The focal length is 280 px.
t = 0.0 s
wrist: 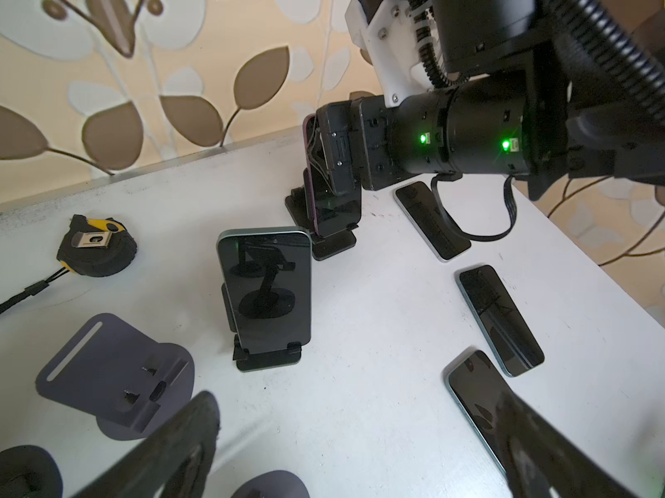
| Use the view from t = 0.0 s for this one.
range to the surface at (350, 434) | 0.299 m |
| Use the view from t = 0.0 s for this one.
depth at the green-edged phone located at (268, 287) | 0.251 m |
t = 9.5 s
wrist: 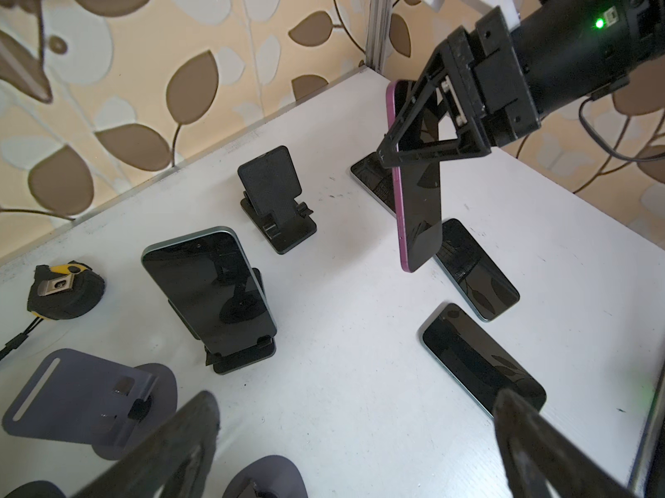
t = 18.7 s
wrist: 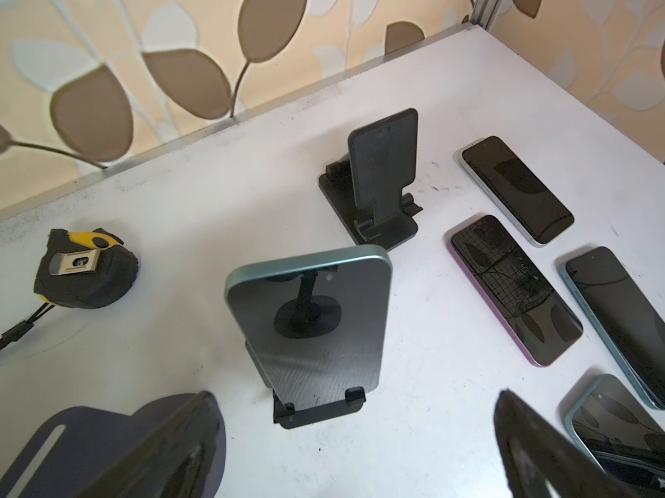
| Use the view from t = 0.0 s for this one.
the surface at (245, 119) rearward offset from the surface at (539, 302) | 0.090 m |
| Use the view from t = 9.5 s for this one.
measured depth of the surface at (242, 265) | 0.257 m |
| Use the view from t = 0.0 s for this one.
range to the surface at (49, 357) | 0.306 m |
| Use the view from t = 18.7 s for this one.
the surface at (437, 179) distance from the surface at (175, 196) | 0.306 m |
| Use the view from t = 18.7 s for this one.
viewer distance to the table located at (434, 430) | 0.229 m |
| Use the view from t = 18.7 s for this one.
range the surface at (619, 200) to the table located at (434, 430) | 0.370 m |
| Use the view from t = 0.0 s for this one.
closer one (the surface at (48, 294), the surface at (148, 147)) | The surface at (48, 294) |
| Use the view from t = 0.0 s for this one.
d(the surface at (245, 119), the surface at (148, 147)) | 0.153 m |
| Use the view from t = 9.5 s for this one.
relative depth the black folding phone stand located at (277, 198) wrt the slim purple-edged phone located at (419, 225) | 0.132 m |
